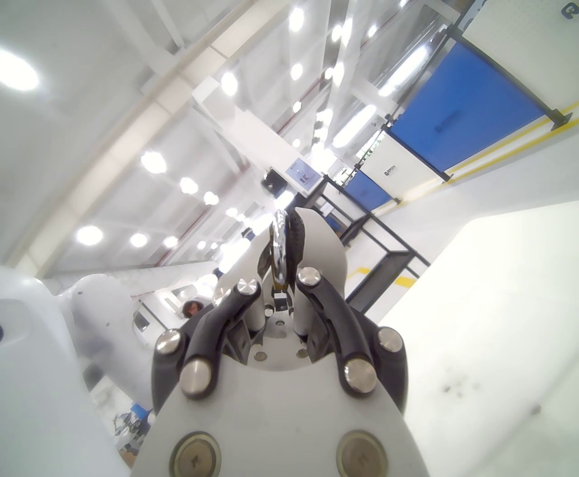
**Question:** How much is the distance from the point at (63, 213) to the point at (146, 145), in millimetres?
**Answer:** 1598 mm

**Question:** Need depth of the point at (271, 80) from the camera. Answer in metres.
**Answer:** 4.158 m

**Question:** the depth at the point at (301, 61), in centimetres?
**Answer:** 424.4 cm

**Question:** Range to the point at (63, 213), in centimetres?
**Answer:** 299.6 cm

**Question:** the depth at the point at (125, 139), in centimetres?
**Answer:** 301.3 cm

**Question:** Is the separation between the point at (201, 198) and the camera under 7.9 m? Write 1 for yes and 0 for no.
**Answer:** 1

